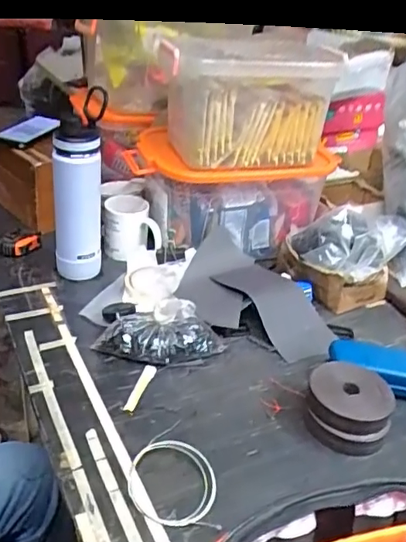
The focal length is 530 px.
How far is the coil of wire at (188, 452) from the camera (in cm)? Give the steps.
Edge pixels: (144, 447), (199, 524)
True size ≈ 10.4 cm
Apparent size = √((199 − 144)² + (524 − 447)²) = 95 px
Distance = focal length × true size / apparent size = 530 × 10.4 / 95 = 58.0 cm
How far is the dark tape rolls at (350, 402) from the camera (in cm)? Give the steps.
Edge pixels: (350, 363), (350, 455)
True size ≈ 11.1 cm
Apparent size = 455 − 363 = 92 px
Distance = focal length × true size / apparent size = 530 × 11.1 / 92 = 63.9 cm
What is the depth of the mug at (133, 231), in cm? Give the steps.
Edge pixels: (125, 194), (125, 261)
True size ≈ 11.8 cm
Apparent size = 261 − 194 = 67 px
Distance = focal length × true size / apparent size = 530 × 11.8 / 67 = 93.3 cm
